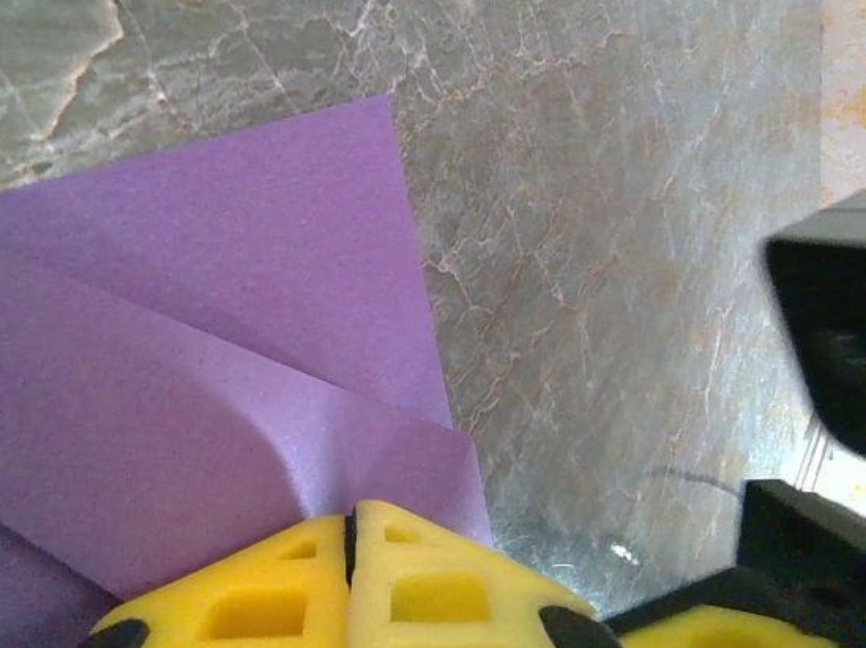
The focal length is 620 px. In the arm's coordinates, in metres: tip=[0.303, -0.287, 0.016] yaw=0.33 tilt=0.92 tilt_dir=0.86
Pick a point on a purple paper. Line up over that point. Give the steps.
Purple paper: at (172, 324)
Spot straight below the gripper: (333, 530)
Offset right in the picture ~ -0.028 m
Offset up in the picture ~ 0.034 m
Picture right, in the arm's axes = (cos(yaw), sin(yaw)) = (cos(0.33), sin(0.33)) = (0.946, 0.324)
Picture up, in the arm's axes = (-sin(yaw), cos(yaw)) = (-0.324, 0.946)
Move = offset right * picture right + offset up * picture up = -0.028 * (0.946, 0.324) + 0.034 * (-0.324, 0.946) = (-0.038, 0.023) m
Goal = tip + move = (0.303, -0.287) + (-0.038, 0.023) = (0.265, -0.264) m
Distance to move = sqrt((-0.038)**2 + 0.023**2) = 0.044 m
Lined up before moving (within 0.02 m)? 0.044 >= 0.02, so no
